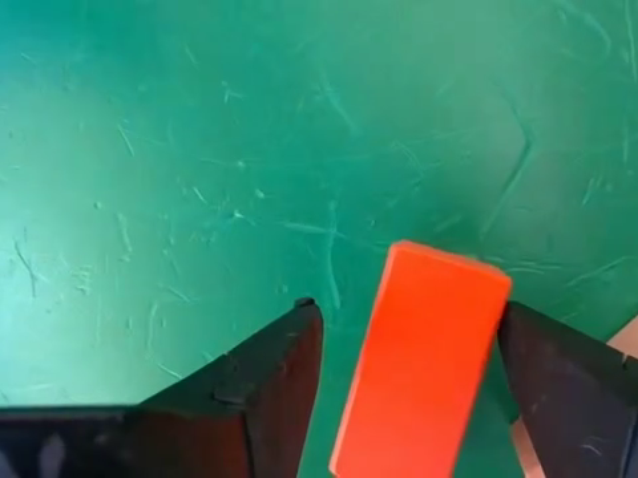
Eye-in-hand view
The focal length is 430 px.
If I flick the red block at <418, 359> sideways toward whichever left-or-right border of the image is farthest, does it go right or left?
Left
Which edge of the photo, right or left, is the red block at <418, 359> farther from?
Left
